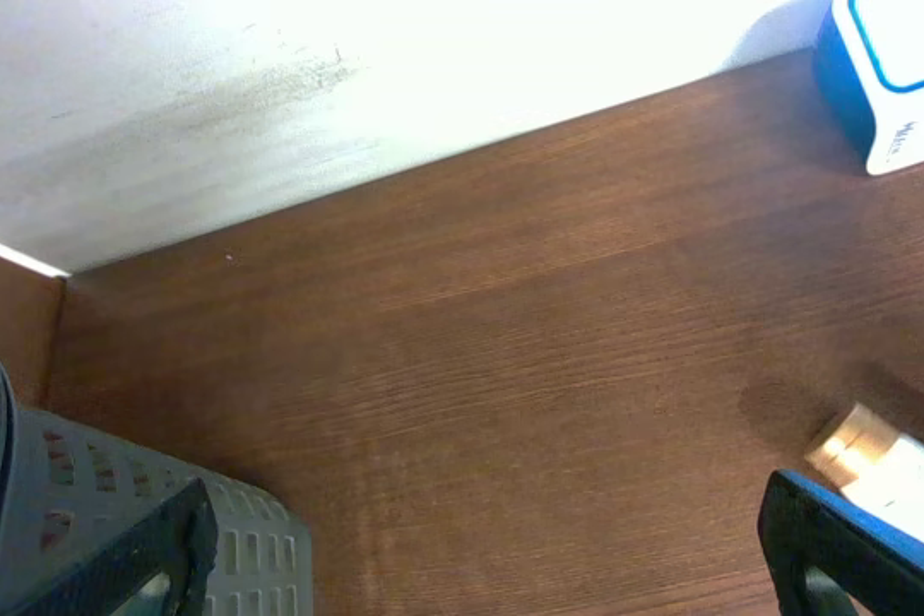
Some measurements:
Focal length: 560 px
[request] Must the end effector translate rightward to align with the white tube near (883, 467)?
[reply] yes
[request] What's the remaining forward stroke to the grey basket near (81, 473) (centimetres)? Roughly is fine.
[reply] 11
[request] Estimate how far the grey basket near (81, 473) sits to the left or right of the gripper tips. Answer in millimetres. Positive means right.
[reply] -172
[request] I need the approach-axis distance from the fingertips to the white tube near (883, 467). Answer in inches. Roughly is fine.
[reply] 7
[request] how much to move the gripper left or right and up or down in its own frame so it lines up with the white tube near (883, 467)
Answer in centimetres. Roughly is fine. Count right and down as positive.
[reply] [23, 15]
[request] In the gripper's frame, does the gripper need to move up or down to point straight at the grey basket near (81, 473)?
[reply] down
